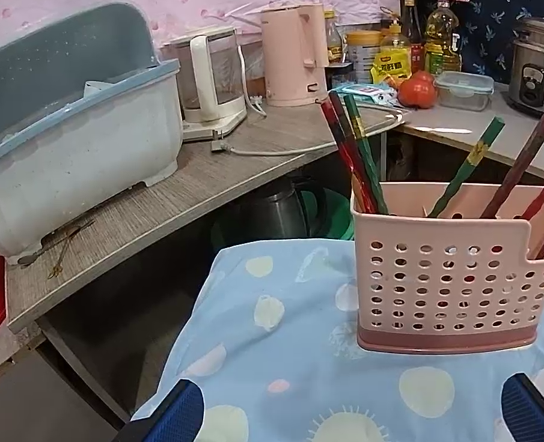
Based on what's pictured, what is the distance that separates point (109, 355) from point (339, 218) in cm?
63.7

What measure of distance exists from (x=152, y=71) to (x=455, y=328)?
505 millimetres

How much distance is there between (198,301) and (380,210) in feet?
0.81

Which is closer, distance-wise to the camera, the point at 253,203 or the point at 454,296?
the point at 454,296

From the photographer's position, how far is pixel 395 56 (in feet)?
2.90

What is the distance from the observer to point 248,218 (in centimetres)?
81.3

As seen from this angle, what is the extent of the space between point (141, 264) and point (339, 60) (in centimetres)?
75.3

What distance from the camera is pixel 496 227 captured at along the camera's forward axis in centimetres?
23.1

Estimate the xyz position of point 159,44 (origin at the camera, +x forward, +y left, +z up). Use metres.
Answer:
(0.706, 0.255, 0.378)

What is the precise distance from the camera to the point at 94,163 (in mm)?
496

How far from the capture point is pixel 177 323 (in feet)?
2.61

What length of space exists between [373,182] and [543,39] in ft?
2.48

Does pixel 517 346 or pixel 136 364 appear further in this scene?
pixel 136 364

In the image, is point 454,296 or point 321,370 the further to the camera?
point 321,370

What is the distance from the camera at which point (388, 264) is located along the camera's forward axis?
277 millimetres

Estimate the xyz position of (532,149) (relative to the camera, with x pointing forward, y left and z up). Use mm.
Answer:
(245, -207, 67)

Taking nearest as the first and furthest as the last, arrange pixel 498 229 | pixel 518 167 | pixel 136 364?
pixel 498 229 → pixel 518 167 → pixel 136 364

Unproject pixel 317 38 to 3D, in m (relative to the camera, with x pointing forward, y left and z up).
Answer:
(0.741, -0.081, 0.405)

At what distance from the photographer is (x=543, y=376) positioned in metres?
0.24

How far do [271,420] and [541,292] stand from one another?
264 mm

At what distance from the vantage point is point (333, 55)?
987mm

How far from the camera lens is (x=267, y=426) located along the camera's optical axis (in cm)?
27.4

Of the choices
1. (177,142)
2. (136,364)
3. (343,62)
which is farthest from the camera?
(343,62)
